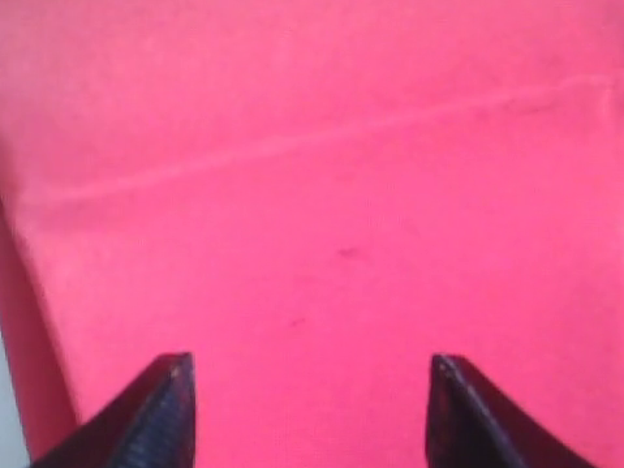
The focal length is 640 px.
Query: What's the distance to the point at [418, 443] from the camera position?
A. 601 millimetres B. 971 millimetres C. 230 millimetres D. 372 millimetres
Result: C
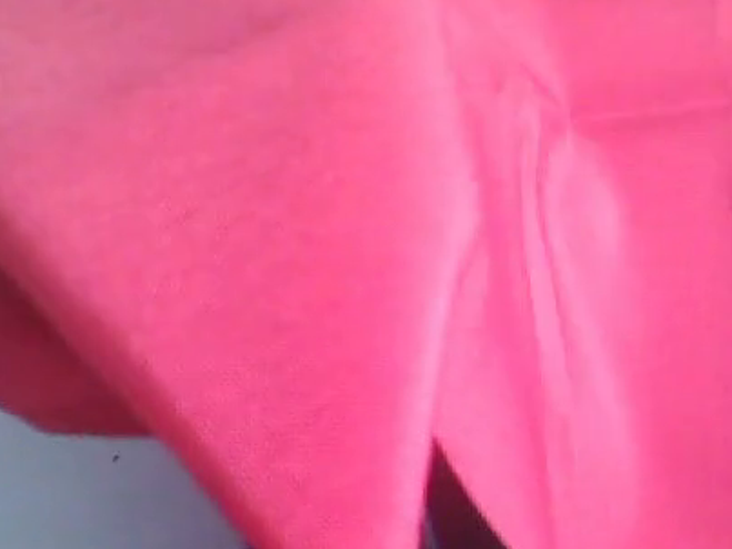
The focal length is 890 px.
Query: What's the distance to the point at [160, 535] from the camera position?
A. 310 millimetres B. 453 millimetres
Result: A
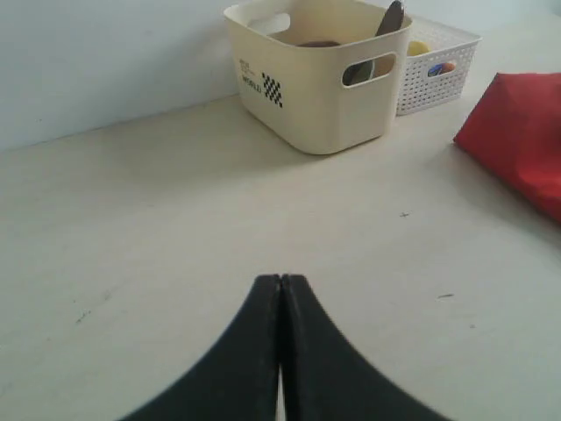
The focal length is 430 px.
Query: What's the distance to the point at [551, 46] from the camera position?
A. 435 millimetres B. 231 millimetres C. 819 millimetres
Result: C
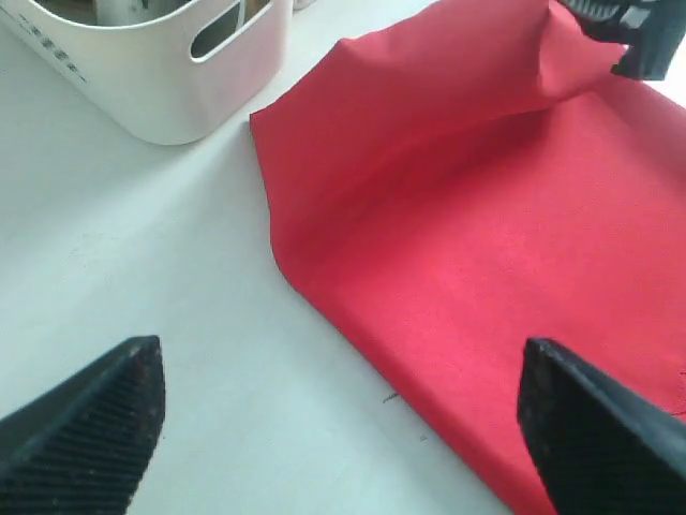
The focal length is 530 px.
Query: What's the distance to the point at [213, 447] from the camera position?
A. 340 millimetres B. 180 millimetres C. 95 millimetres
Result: A
